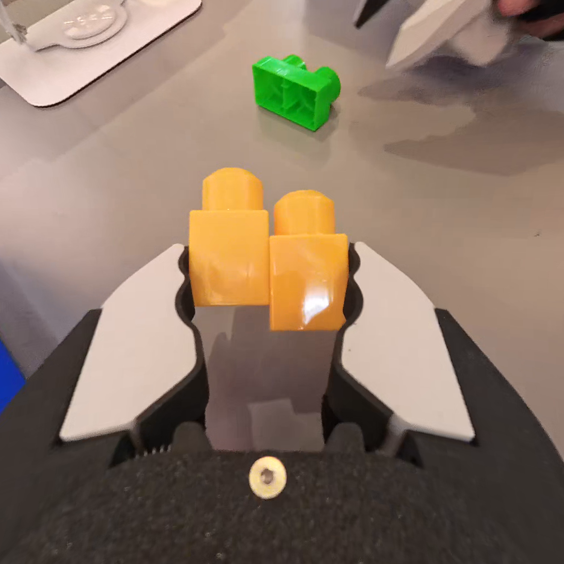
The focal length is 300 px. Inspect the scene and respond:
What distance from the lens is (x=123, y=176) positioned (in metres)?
0.239

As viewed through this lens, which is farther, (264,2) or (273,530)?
(264,2)

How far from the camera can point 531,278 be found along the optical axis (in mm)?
175

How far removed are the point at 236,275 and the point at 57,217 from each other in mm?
201

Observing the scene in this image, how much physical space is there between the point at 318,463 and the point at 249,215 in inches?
3.50

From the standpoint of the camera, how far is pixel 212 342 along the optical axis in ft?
0.590

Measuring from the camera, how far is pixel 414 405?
66 millimetres

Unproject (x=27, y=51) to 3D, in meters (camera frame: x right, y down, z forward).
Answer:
(-0.293, -0.266, 0.324)

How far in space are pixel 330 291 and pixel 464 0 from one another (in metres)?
0.169

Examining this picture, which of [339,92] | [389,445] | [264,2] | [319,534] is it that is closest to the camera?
[319,534]

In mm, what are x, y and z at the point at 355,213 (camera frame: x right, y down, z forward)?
(49, -47, 204)

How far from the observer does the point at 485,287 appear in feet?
0.578

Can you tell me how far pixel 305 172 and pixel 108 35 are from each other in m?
0.293

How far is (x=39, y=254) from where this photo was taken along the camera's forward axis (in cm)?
21.7

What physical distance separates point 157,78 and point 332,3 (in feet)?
0.646

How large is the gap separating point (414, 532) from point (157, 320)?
7.1 cm

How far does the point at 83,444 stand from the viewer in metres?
0.058

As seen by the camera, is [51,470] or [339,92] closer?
[51,470]

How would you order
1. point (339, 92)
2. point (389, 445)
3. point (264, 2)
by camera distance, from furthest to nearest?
point (264, 2) > point (339, 92) > point (389, 445)

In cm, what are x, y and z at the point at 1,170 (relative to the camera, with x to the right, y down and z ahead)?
(-25.2, -10.1, 25.8)

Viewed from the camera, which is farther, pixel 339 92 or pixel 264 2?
pixel 264 2

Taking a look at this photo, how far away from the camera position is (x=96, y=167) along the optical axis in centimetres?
24.6

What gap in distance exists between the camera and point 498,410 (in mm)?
66
